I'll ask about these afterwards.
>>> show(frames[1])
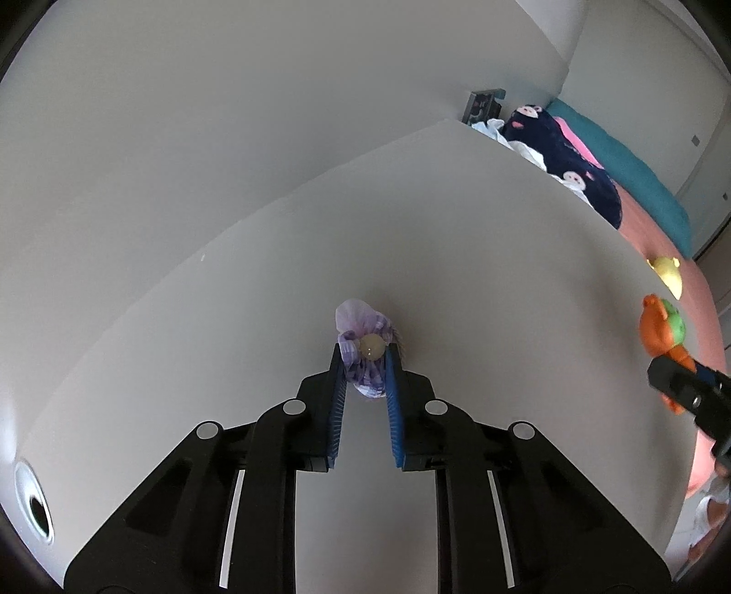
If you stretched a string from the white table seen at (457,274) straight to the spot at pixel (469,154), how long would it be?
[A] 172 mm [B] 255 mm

A

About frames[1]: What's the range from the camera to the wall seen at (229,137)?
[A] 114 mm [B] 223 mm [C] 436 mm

A

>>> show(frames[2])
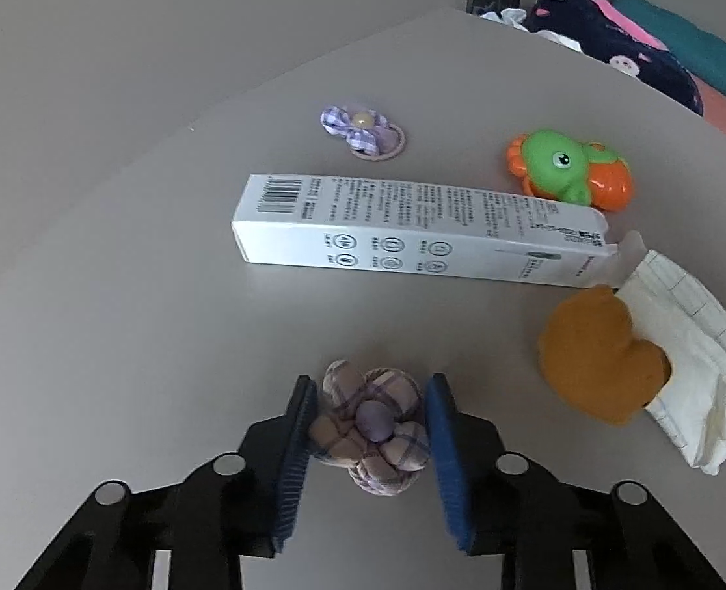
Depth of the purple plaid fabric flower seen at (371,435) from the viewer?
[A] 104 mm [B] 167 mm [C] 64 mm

A

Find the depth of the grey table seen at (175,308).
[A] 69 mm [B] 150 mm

B

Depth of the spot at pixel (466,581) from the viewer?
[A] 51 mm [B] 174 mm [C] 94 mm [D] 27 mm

C

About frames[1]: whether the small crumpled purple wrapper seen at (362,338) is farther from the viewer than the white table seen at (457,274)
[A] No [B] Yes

A

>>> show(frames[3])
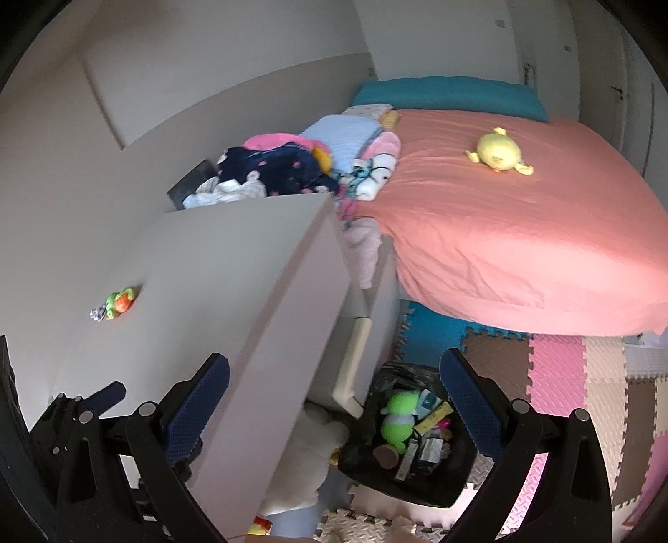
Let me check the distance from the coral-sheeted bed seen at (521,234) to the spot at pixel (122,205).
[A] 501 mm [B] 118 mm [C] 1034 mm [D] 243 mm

C

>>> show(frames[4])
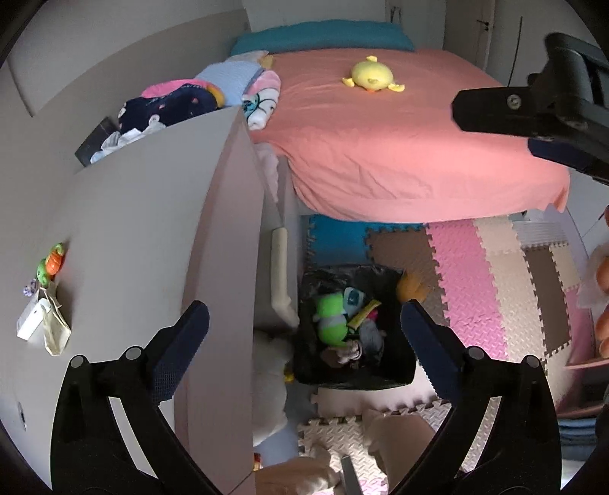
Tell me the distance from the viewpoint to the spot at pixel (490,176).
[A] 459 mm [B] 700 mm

B

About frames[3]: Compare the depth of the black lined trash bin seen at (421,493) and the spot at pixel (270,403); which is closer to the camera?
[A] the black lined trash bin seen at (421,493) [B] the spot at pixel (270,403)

B

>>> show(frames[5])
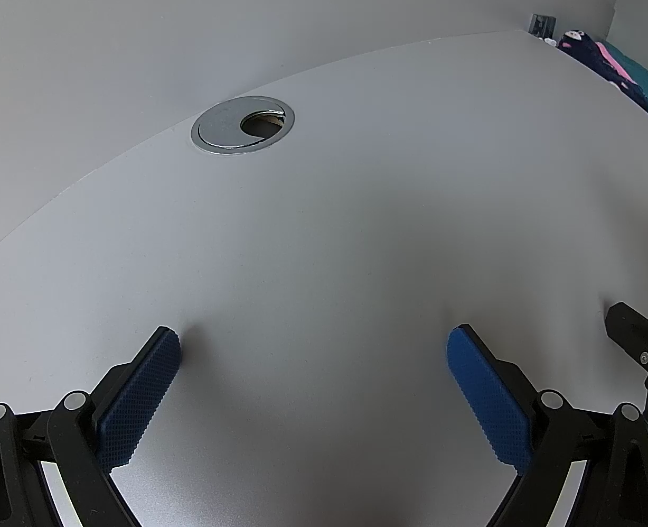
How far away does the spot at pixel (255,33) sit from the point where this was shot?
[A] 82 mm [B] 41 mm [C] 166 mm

C

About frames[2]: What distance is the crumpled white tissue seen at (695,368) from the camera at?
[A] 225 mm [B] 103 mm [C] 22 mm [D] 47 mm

B

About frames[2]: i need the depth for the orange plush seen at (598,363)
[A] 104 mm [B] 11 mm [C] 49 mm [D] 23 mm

A

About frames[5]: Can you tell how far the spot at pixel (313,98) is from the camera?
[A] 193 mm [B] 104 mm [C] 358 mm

A

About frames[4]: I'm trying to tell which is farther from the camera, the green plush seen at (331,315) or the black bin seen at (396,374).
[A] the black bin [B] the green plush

B

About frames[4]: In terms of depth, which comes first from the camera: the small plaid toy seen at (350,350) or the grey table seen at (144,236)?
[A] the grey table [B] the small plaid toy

A

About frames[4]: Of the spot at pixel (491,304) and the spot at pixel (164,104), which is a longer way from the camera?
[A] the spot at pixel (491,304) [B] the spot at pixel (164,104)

A

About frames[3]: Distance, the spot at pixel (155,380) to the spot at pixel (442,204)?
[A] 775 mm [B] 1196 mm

A

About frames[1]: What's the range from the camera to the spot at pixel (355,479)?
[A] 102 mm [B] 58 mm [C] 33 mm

A

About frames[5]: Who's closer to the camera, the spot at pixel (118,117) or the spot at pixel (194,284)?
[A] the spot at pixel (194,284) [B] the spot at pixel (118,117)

A

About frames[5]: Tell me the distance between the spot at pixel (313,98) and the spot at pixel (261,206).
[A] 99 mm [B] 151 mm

A

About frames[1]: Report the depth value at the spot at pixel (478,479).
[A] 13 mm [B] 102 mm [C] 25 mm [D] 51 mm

D

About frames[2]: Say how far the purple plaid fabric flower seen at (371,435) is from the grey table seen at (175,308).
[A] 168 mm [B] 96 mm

B

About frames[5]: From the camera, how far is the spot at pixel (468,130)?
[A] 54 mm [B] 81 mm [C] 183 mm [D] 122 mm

C

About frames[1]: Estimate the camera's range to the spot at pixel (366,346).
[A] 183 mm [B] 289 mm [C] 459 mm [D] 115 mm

D

